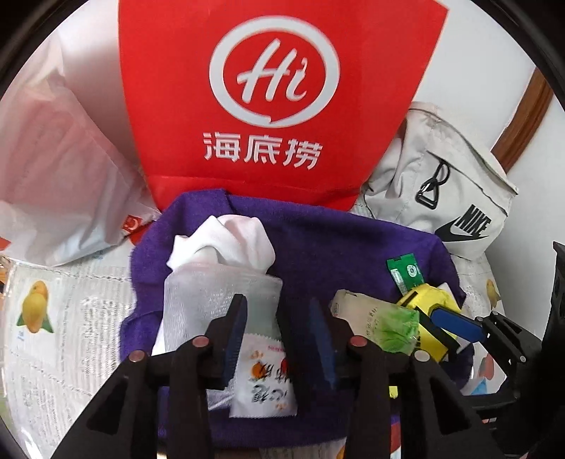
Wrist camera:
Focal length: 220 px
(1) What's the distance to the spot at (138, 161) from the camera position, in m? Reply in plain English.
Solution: The spot at (138, 161) lies at roughly 0.181 m from the camera.
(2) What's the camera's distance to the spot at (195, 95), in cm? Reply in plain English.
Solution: Along the camera's viewing axis, the spot at (195, 95) is 11.6 cm out.
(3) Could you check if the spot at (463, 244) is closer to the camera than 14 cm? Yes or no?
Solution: No.
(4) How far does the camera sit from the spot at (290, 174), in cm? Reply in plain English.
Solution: From the viewpoint of this photo, the spot at (290, 174) is 18.6 cm away.
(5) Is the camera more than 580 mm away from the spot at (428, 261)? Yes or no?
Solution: No.
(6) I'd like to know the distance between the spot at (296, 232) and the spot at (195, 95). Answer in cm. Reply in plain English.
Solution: A string stretched from the spot at (296, 232) to the spot at (195, 95) would measure 16.1 cm.
